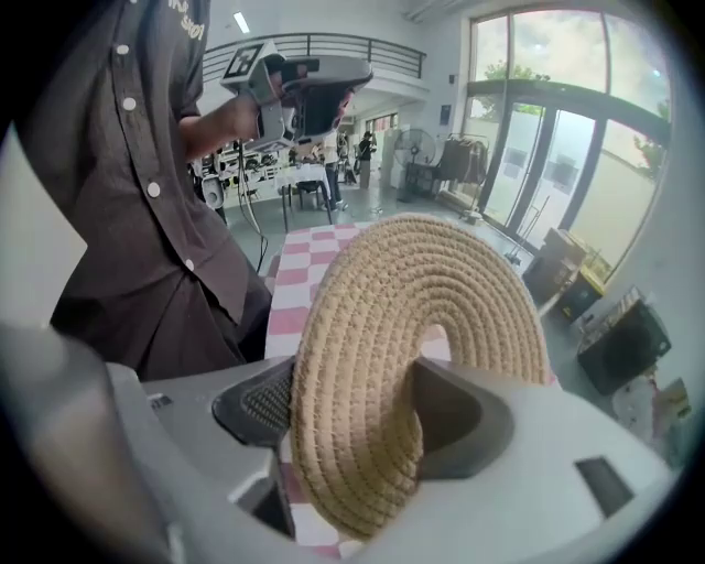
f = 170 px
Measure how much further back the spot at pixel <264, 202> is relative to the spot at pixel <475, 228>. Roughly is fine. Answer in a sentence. The depth of the spot at pixel <264, 202> exceeds that of the spot at pixel <475, 228> by 81 cm.
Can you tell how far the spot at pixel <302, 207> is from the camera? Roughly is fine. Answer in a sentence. The spot at pixel <302, 207> sits 284 cm from the camera.
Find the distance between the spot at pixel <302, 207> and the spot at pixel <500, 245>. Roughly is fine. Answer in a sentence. The distance separating the spot at pixel <302, 207> and the spot at pixel <500, 245> is roughly 344 cm.
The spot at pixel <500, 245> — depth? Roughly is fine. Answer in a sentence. The spot at pixel <500, 245> appears at a camera distance of 212 cm.
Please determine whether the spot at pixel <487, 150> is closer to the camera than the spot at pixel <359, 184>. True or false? True.
